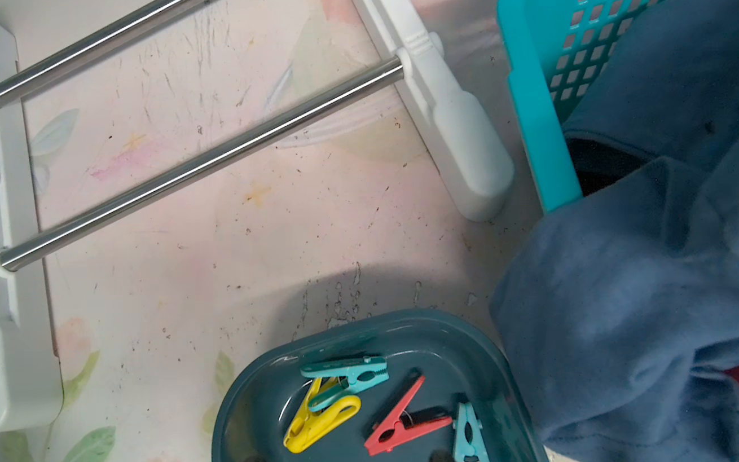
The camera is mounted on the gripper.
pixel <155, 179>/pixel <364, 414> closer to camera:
pixel <364, 414>
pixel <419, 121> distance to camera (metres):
0.28
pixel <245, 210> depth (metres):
0.29
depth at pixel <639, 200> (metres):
0.15
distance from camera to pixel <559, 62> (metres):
0.23
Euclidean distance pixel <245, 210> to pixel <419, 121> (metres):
0.15
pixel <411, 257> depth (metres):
0.27
